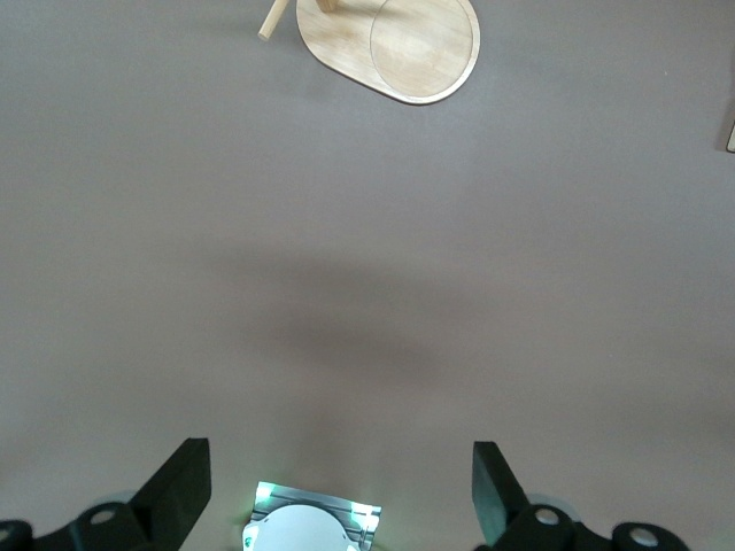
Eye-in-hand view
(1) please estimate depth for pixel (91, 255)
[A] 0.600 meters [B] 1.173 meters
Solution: [A]
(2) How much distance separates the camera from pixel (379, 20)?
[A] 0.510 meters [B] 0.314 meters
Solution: [A]
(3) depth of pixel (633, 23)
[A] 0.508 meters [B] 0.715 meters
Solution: [A]
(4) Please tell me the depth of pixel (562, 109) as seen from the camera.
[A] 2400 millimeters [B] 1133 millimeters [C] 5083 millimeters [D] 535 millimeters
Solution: [D]
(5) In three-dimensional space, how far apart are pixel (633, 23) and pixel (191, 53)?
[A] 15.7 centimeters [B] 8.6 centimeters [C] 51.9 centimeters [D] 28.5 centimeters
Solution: [C]
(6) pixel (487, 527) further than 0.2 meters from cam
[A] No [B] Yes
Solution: [A]
